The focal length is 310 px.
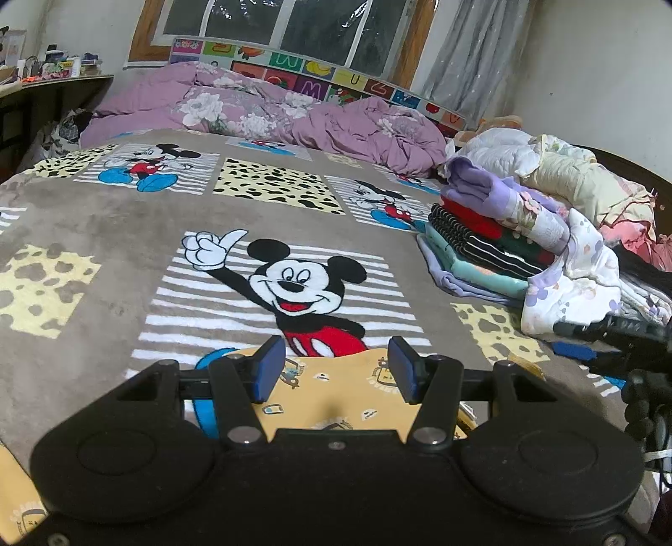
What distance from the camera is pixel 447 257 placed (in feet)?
1.580

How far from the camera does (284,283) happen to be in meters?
0.355

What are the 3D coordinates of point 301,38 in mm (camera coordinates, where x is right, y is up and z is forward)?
(-181, 1155, 1235)

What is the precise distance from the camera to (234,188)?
58.0 cm

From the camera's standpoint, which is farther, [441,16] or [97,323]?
[441,16]

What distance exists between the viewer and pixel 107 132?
2.898 feet

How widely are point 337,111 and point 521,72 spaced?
1348mm

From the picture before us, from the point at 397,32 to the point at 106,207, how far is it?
172.1cm

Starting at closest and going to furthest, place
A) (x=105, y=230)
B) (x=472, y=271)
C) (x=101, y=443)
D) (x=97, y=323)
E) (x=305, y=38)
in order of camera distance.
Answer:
(x=101, y=443) < (x=97, y=323) < (x=105, y=230) < (x=472, y=271) < (x=305, y=38)

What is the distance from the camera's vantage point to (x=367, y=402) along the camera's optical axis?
0.235m

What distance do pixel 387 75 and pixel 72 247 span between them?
1729 millimetres

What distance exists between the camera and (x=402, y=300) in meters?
0.398

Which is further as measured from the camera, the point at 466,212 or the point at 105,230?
the point at 466,212

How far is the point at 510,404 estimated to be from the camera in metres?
0.064

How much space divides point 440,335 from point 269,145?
89.9 centimetres

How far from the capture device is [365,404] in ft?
0.767

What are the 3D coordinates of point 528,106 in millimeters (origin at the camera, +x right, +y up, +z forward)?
(1166, 1012, 1464)

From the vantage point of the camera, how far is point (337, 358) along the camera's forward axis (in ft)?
0.885

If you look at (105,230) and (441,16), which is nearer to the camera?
(105,230)

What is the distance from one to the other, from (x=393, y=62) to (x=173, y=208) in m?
1.593

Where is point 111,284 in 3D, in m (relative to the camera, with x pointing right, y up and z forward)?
(-0.230, -0.014, 0.257)

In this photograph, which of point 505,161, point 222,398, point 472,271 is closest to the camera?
point 222,398

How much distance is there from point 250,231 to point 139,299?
216 millimetres
